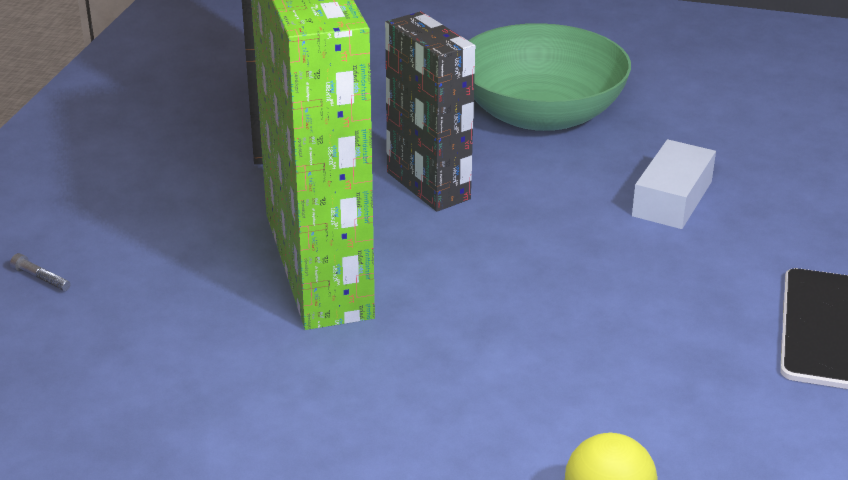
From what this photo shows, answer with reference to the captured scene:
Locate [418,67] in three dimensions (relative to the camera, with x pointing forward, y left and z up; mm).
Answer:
(1286, 5, 163)

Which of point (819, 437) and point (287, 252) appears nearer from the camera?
point (819, 437)

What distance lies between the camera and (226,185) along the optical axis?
1.385m

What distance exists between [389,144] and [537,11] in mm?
442

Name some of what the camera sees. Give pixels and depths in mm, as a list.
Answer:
- bowl (547, 74): 1560 mm
- box (318, 152): 1093 mm

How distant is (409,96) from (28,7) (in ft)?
7.971

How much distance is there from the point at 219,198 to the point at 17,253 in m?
0.209

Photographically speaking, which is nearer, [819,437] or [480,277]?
[819,437]

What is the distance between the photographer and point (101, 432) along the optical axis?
1078 mm

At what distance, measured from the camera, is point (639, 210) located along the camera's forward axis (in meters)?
1.334

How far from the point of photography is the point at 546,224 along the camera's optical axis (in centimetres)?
132.8

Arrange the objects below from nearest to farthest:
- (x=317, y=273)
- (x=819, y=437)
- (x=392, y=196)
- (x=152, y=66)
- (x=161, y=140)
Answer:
(x=819, y=437) < (x=317, y=273) < (x=392, y=196) < (x=161, y=140) < (x=152, y=66)

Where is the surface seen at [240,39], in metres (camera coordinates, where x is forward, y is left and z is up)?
(1.665, 0.224, 0.245)

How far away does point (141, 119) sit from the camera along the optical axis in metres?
1.498

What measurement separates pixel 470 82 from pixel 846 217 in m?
0.396

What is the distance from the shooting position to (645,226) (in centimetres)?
132.6

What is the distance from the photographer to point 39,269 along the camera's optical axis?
4.069ft

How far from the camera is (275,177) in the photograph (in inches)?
48.39
